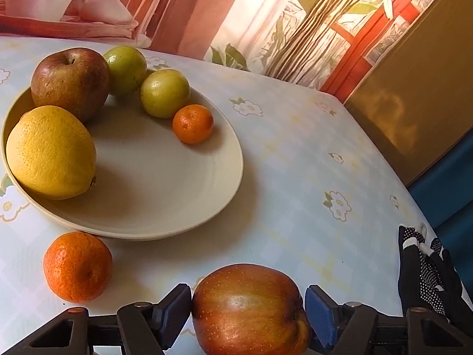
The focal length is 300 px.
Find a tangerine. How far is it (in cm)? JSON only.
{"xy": [193, 122], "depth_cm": 24.0}
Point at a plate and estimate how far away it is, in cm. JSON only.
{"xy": [157, 186], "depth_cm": 21.8}
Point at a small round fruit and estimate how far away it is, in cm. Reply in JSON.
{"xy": [77, 262], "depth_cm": 12.9}
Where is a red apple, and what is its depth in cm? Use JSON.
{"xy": [71, 79], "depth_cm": 16.7}
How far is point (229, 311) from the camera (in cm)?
13.2
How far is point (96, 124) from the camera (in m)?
0.220
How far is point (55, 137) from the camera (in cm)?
13.8
